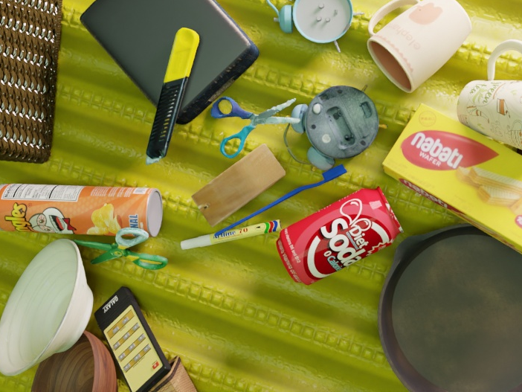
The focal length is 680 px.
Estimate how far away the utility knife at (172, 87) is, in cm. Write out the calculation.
Opposite edges: (190, 29), (151, 163)
Physical span parallel to the image plane ≈ 16.7 cm
Apparent span = sqrt((190 - 151)^2 + (163 - 29)^2) = 140 px
Distance from the camera = focal length * physical span / apparent span = 680 * 16.7 / 140 = 81.1 cm
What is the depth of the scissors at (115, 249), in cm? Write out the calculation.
Opposite edges: (75, 240), (167, 262)
Physical span parallel to the image plane ≈ 12.1 cm
Apparent span = sqrt((167 - 75)^2 + (262 - 240)^2) = 95 px
Distance from the camera = focal length * physical span / apparent span = 680 * 12.1 / 95 = 86.6 cm
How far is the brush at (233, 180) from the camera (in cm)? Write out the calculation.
Opposite edges: (201, 212), (276, 158)
Physical span parallel to the image plane ≈ 11.8 cm
Apparent span = sqrt((276 - 201)^2 + (212 - 158)^2) = 92 px
Distance from the camera = focal length * physical span / apparent span = 680 * 11.8 / 92 = 87.2 cm
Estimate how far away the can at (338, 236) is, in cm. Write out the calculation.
Opposite edges: (282, 264), (392, 209)
Physical span parallel to the image plane ≈ 14.8 cm
Apparent span = sqrt((392 - 282)^2 + (264 - 209)^2) = 123 px
Distance from the camera = focal length * physical span / apparent span = 680 * 14.8 / 123 = 81.8 cm
